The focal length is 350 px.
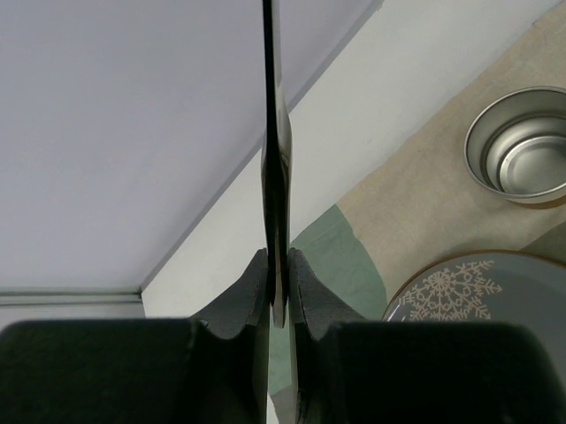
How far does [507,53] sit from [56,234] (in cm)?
66.9

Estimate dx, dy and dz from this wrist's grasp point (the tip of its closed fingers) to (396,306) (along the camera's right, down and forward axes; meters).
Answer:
(0.112, 0.072, 0.193)

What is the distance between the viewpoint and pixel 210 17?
402 millimetres

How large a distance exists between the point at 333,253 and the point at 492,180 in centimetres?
18.6

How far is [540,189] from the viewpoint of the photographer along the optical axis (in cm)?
29.0

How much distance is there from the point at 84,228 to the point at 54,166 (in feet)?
0.482

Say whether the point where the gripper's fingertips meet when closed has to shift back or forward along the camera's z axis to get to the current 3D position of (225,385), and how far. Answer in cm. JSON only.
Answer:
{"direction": "back", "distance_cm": 10.0}

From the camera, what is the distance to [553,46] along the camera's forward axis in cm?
29.1

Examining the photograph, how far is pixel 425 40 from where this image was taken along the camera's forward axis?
383mm

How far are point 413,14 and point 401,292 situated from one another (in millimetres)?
318

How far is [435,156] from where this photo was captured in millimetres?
343

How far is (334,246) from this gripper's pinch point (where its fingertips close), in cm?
27.4

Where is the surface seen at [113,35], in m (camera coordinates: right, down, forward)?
(-0.190, -0.201, 0.380)

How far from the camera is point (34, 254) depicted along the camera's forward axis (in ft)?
1.955

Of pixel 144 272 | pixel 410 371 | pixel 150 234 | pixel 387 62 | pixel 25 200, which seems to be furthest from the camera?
pixel 144 272

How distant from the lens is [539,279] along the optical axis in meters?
0.269

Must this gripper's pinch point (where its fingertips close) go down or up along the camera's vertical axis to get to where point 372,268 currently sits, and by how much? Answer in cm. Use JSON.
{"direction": "down", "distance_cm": 3.9}

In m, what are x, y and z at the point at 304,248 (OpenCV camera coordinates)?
(0.025, 0.040, 0.445)

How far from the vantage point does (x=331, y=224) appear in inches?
16.56

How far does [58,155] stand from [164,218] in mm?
218

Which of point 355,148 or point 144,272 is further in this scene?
point 144,272

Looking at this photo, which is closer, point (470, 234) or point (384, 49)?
point (470, 234)

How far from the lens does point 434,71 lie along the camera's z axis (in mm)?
371

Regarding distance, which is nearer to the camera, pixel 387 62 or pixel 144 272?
pixel 387 62

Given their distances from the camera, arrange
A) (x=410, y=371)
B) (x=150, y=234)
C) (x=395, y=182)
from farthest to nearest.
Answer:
1. (x=150, y=234)
2. (x=395, y=182)
3. (x=410, y=371)

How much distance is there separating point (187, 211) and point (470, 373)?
66.0 cm

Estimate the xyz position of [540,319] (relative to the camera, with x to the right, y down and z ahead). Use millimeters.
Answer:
(200, 80, 269)
